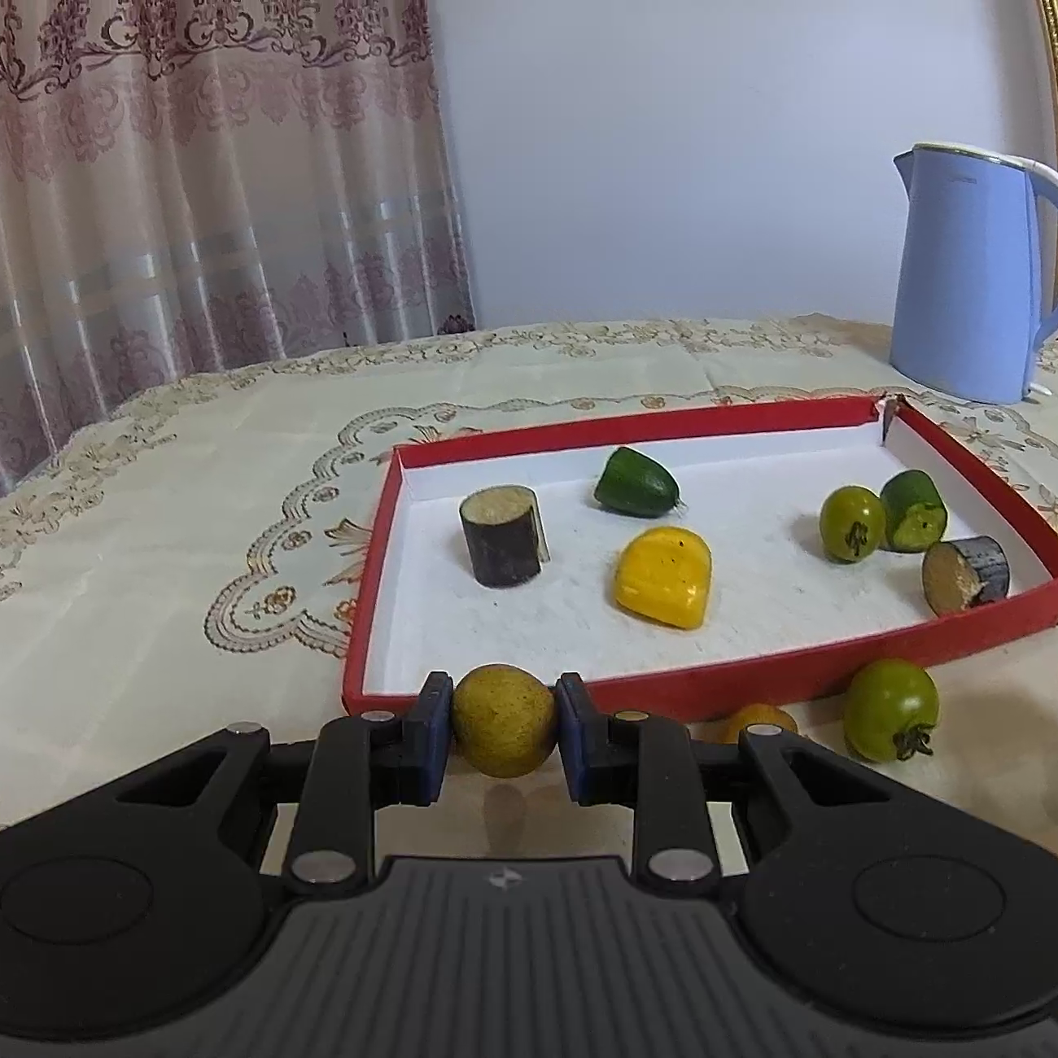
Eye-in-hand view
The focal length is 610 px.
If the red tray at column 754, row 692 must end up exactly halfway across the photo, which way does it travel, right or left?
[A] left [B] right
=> [A] left
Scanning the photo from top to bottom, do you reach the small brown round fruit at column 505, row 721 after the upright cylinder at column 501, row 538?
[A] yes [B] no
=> [A] yes
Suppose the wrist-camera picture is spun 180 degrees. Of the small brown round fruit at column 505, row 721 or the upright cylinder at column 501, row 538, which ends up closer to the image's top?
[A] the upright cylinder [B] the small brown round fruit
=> [B] the small brown round fruit
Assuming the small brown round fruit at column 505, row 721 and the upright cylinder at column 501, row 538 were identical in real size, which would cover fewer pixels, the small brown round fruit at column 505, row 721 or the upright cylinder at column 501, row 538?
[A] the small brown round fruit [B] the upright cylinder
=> [B] the upright cylinder
